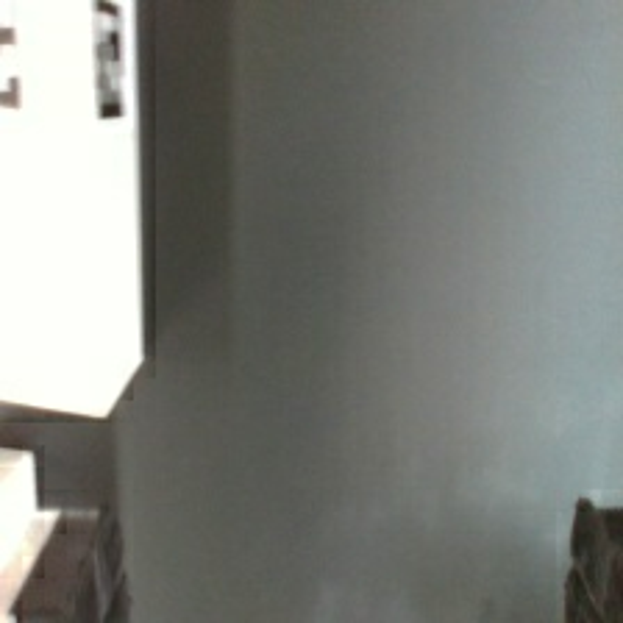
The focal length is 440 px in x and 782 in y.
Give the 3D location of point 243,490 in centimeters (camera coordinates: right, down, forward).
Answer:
(-2.8, 4.1, 17.2)

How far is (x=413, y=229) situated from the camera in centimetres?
15.8

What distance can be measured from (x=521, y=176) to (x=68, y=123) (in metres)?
0.146

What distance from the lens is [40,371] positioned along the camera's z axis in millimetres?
133

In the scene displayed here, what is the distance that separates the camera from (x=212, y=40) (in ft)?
0.486

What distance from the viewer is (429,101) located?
15.1cm

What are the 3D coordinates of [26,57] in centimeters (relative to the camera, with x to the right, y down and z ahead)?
(-7.8, -3.8, 11.8)

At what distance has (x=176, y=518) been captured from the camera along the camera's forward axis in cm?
17.4

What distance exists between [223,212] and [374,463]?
7.8 centimetres

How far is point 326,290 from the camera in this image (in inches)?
6.34

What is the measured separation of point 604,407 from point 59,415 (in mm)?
208

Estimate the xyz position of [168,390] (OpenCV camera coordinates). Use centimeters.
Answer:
(-5.6, 1.8, 16.6)

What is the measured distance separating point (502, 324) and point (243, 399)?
0.321 feet

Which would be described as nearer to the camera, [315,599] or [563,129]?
[563,129]

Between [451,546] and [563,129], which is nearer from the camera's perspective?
[563,129]

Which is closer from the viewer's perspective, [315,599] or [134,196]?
[134,196]

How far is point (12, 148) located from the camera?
121 mm

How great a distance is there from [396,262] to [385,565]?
0.070 metres

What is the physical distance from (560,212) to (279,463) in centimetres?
11.5

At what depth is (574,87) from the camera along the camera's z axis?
0.150 m

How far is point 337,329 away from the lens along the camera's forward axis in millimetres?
163
